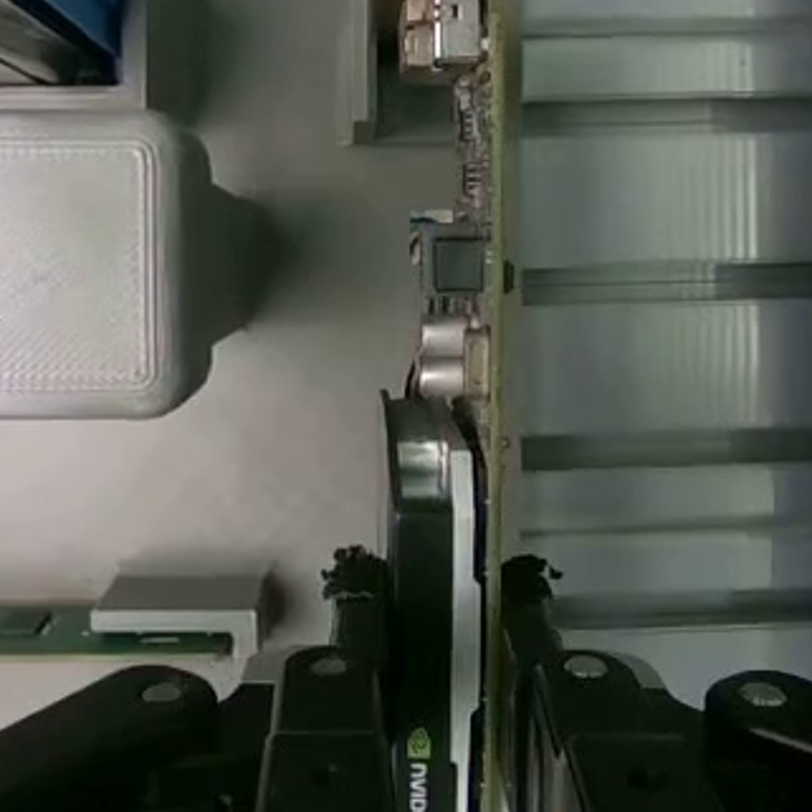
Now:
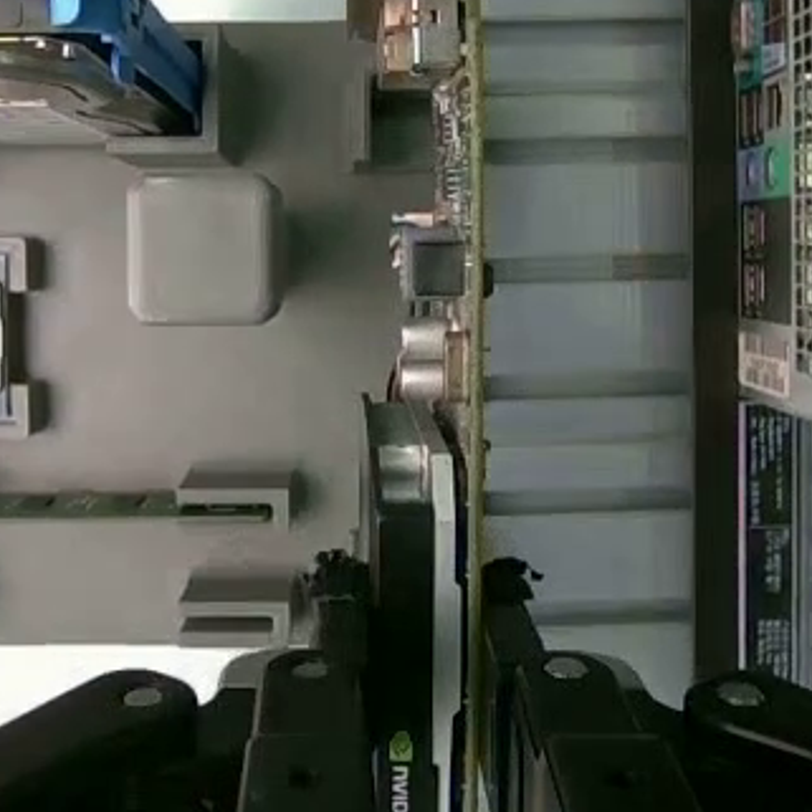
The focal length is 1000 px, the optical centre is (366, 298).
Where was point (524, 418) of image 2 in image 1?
[591, 494]
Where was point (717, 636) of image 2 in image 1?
out of view
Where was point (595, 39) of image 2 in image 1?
out of view
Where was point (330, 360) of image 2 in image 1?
[317, 415]
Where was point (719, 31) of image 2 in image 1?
out of view
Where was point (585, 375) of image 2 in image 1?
[680, 434]
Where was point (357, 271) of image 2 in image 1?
[357, 288]
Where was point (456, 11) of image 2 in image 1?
moved
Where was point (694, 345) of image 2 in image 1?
out of view
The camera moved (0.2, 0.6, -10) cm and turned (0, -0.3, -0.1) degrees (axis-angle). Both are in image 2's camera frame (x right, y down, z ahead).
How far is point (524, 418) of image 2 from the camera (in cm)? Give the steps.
In image 1: (591, 494)
Lens distortion: small
Corrected for the turn = (591, 494) rotated by (0, 0.3, 0.1) degrees = (596, 495)
Shift in y = 495 - 418 = 77 px
Pixels from centre = 495 - 298 = 197 px
Depth = (focal length · move down - pixels from centre · move ahead) / shift = (1000 · 0.6 - 197 · (-10)) / 77 = (600 - (-1970)) / 77 = 2570 / 77 = 33.4 cm
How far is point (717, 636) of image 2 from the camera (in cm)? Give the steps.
In image 1: out of view, so can't triangulate
Depth by eye ≈ 32.9 cm
